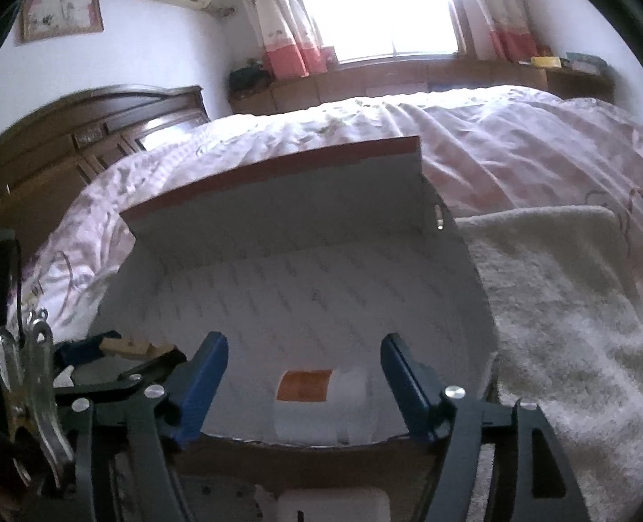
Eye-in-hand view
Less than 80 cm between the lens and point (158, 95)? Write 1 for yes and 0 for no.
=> 0
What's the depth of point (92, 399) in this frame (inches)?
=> 3.1
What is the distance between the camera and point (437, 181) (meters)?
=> 0.273
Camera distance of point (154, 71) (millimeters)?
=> 1178
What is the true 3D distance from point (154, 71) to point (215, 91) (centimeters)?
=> 70.5
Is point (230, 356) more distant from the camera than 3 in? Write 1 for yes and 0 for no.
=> 1
